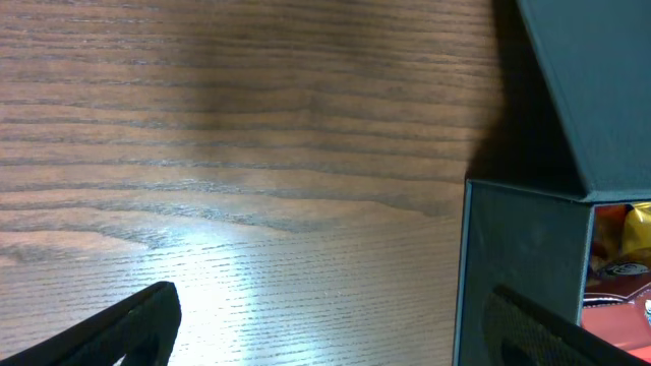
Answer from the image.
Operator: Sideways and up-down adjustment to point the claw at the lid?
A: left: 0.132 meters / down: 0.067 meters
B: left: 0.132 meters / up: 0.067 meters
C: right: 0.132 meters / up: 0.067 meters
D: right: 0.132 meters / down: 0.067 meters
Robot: C
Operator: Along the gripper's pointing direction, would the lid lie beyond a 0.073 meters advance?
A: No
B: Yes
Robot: B
